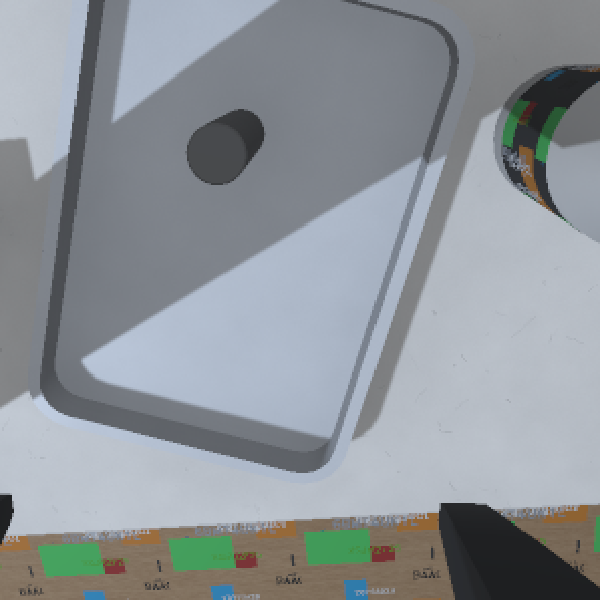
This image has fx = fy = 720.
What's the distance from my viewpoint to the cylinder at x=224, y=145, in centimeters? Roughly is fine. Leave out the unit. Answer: 23
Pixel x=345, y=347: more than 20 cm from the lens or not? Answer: Yes.
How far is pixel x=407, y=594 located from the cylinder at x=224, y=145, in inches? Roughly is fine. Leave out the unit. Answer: 44
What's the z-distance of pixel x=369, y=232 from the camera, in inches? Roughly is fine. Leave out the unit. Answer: 12
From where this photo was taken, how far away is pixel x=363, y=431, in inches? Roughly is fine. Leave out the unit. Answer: 13
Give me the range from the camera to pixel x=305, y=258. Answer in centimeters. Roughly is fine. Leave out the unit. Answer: 31
